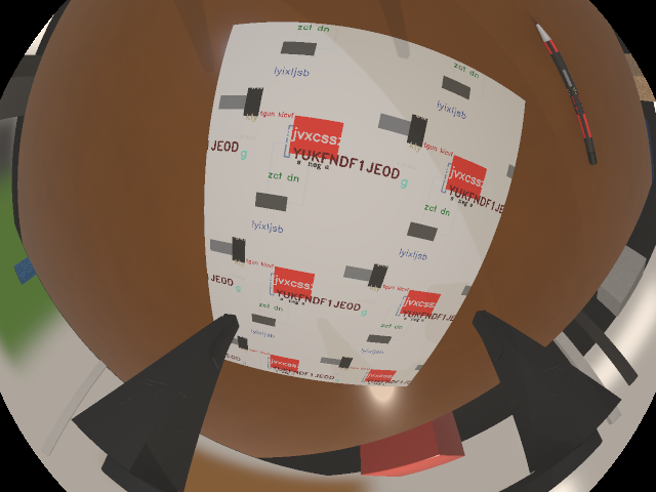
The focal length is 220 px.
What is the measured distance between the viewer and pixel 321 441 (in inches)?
11.85

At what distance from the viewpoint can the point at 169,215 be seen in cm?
14.1

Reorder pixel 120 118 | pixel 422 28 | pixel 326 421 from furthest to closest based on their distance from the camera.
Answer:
pixel 326 421
pixel 120 118
pixel 422 28

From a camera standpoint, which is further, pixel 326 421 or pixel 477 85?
pixel 326 421

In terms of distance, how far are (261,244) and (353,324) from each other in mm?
94

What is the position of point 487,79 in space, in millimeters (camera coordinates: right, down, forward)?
(106, -111, 92)

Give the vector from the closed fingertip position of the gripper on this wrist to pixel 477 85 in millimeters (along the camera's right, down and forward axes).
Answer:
(83, -136, 11)

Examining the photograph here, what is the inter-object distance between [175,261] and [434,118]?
0.217m

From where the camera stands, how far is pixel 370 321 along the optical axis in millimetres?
169

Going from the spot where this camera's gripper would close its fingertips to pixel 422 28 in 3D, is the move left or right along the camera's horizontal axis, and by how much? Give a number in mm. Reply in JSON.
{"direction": "right", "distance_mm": 46}

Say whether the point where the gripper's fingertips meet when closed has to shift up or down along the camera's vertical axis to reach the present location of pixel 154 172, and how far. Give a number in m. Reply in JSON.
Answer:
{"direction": "up", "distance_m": 0.087}

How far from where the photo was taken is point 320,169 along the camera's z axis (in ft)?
0.412

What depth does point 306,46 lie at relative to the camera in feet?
0.310

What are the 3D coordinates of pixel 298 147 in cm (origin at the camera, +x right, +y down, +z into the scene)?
(-1.7, -5.8, 12.1)

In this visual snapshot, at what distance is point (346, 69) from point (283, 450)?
63.2cm

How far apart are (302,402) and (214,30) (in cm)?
37.3

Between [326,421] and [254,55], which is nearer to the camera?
[254,55]

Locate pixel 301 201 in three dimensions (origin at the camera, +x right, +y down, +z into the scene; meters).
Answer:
(-0.016, -0.027, 0.134)

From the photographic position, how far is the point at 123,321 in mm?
203

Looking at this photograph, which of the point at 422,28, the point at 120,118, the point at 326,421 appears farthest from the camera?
the point at 326,421

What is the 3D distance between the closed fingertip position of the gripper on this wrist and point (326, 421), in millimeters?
283

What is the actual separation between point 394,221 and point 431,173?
0.039 meters

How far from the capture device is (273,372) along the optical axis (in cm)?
20.6

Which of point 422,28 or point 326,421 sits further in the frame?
point 326,421

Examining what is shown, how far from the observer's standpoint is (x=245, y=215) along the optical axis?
13.9cm

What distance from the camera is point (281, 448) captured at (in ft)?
1.128

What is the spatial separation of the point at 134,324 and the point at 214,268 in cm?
19.0
